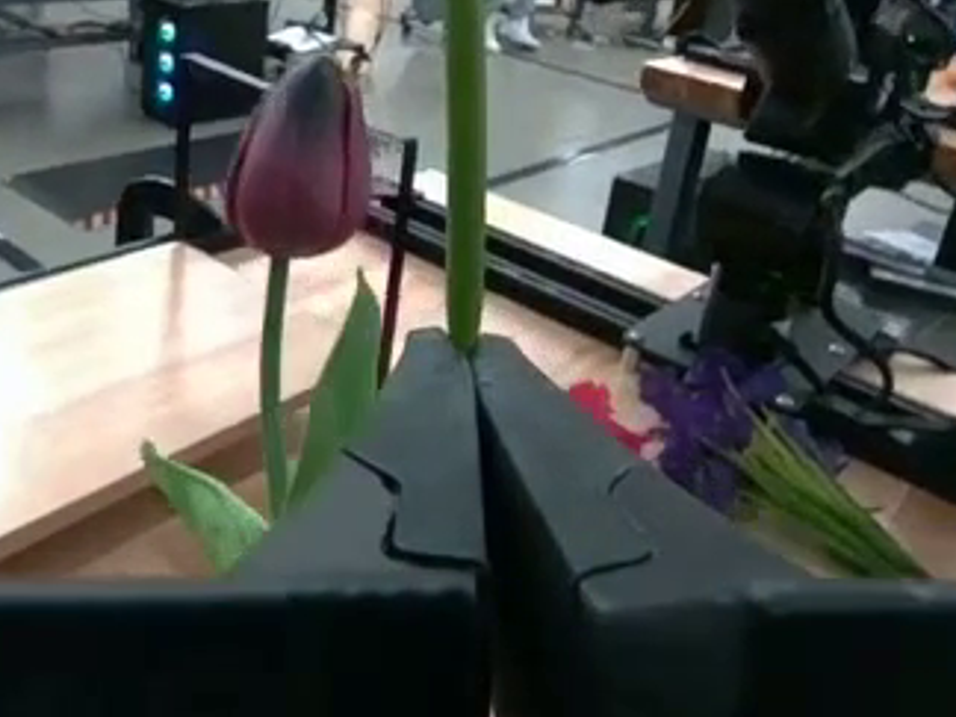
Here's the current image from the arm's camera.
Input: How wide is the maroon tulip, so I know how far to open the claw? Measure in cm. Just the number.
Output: 3.1
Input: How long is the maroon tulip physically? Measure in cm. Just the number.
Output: 4.5
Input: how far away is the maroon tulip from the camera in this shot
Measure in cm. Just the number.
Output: 21.6
